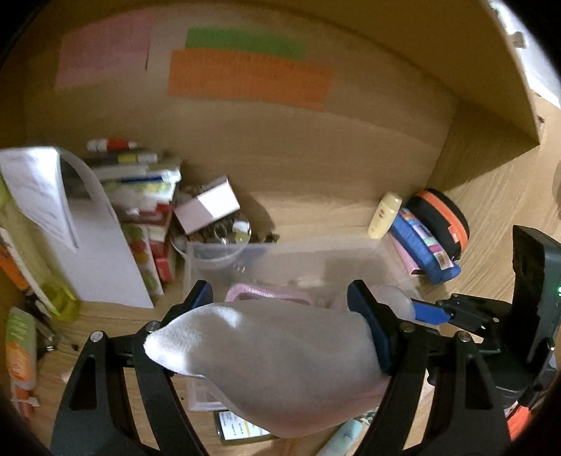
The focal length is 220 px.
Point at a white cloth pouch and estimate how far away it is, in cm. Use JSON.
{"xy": [266, 364], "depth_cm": 6.6}
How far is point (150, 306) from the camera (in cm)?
21.6
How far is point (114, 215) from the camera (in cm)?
12.9
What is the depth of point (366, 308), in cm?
8.9
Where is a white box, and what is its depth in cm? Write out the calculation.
Pixel: (206, 207)
Endpoints: (199, 194), (214, 222)
Size in pixels = sqrt((214 - 199)^2 + (222 - 194)^2) = 32 px
Real size: about 3.6 cm
Distance = focal length * real size / size in pixels = 220 * 3.6 / 32 = 24.8 cm
